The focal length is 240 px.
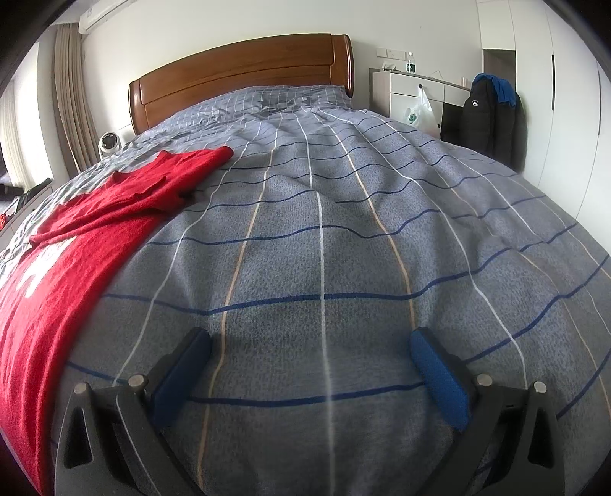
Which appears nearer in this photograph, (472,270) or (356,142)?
(472,270)

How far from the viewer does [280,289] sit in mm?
110

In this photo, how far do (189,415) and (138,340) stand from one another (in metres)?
0.043

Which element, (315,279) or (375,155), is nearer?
(315,279)

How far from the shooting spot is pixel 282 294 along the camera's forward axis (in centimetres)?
10.8

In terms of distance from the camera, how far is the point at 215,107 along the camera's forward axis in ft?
3.513

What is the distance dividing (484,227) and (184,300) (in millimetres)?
206

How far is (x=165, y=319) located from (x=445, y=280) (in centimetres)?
14.3

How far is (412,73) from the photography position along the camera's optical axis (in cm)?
104.2

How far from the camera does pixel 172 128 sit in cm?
103.0

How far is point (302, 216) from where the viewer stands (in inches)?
6.47

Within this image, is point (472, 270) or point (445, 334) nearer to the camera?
point (445, 334)

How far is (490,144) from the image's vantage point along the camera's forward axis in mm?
1072

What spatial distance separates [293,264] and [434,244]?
0.085 m

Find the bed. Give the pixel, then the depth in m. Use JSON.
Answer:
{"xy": [344, 229], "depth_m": 0.151}

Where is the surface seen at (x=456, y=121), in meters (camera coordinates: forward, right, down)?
(1.198, 1.055, -1.008)

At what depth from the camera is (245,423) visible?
70mm

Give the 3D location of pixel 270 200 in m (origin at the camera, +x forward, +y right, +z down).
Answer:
(0.188, -0.031, -0.051)
